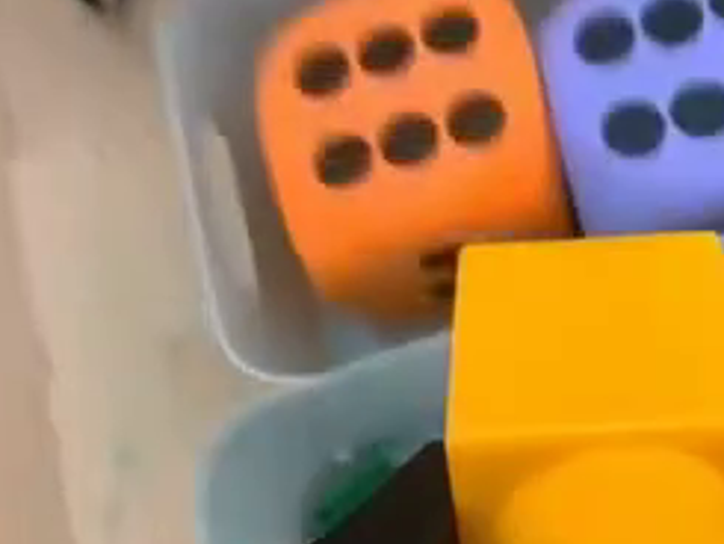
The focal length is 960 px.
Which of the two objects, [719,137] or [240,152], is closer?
[719,137]

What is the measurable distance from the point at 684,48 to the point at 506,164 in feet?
0.185

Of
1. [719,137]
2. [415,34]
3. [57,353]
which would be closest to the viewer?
[719,137]

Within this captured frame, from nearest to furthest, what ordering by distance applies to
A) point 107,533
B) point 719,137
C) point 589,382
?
point 589,382, point 719,137, point 107,533

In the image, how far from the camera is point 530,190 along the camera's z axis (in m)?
0.255

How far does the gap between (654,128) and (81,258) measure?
0.230 meters

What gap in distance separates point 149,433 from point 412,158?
15.4cm

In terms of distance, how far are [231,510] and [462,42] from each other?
141mm

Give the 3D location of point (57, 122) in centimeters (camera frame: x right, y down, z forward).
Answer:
(-11.8, -5.9, 40.6)

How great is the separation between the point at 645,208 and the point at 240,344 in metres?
0.114

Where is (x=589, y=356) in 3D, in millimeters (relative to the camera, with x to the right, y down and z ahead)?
(23, 9, 94)

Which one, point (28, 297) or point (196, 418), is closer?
point (196, 418)

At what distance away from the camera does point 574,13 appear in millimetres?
262

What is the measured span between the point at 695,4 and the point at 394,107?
0.086 meters

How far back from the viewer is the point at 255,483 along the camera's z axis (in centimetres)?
26.3

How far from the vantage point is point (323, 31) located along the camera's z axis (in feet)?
0.918

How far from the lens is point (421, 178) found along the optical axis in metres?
0.257

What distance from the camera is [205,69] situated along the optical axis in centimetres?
30.7

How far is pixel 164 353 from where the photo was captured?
0.359 metres

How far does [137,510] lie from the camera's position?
1.122 feet

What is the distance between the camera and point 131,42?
0.409m

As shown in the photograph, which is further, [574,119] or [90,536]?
[90,536]

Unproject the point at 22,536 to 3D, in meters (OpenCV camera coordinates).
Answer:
(-0.117, 0.093, 0.352)
